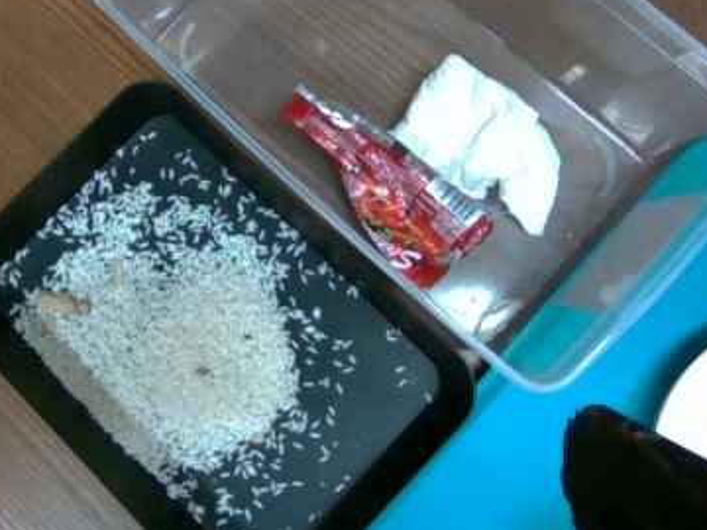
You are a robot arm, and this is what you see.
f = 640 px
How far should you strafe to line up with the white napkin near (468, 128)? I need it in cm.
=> From here, 11.9 centimetres to the right.
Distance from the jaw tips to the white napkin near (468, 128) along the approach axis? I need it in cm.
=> 28.4 centimetres.
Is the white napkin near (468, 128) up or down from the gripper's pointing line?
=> Go down.
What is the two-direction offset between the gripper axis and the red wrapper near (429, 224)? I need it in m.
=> Shift 0.094 metres to the right and 0.096 metres down.
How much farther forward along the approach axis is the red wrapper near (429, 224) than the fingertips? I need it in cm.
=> I'd say 25.0 centimetres.
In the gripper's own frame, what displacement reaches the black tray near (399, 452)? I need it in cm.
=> Using the gripper's own axes, the move from the fingertips to the black tray near (399, 452) is 8.0 centimetres to the right, 22.4 centimetres down and 20.4 centimetres forward.
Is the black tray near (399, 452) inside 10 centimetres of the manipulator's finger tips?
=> no
